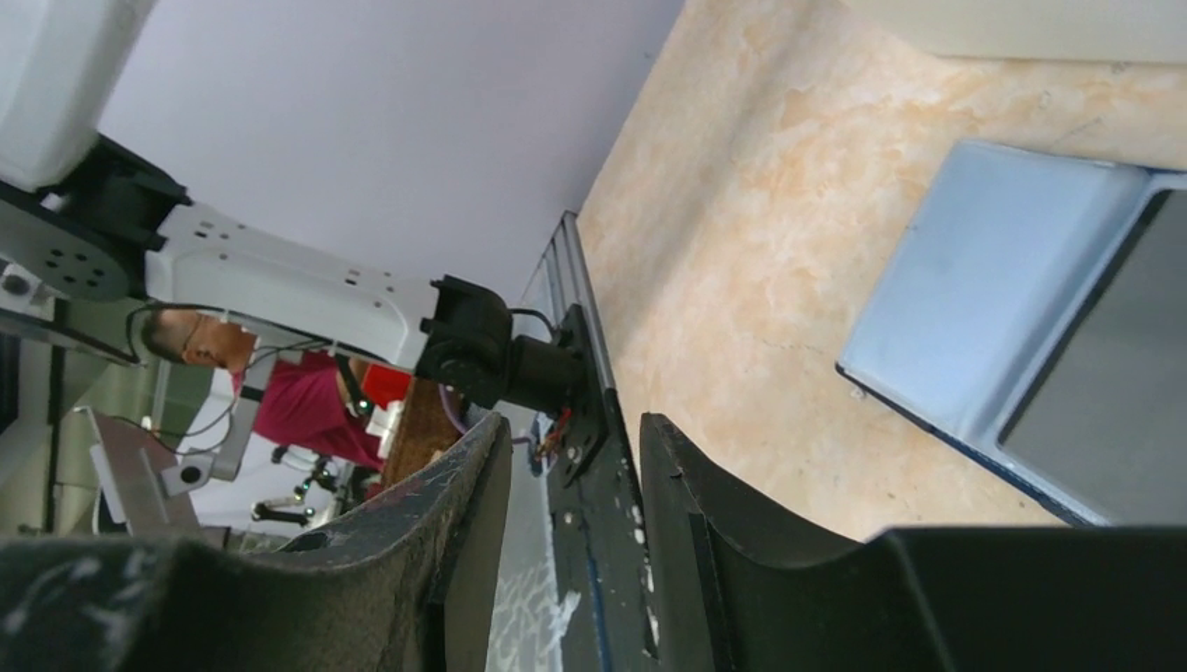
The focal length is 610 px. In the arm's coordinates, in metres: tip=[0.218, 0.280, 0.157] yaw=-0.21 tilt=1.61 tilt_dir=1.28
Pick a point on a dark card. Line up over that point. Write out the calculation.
Dark card: at (1121, 392)
Going straight down, the gripper lands at: (961, 553)
Gap right in the picture: about 0.068 m
Gap up in the picture: about 0.013 m
Picture right, in the arm's axes = (cos(yaw), sin(yaw)) = (cos(-0.21), sin(-0.21)) = (0.978, -0.208)
Picture up, in the arm's axes = (-sin(yaw), cos(yaw)) = (0.208, 0.978)
Move = gap right * picture right + gap up * picture up = 0.068 * (0.978, -0.208) + 0.013 * (0.208, 0.978) = (0.069, -0.001) m
Target = tip + move = (0.218, 0.280) + (0.069, -0.001) = (0.287, 0.279) m
Distance to move = sqrt(0.069^2 + (-0.001)^2) = 0.069 m
Already lined up (within 0.02 m)? 0.069 >= 0.02, so no
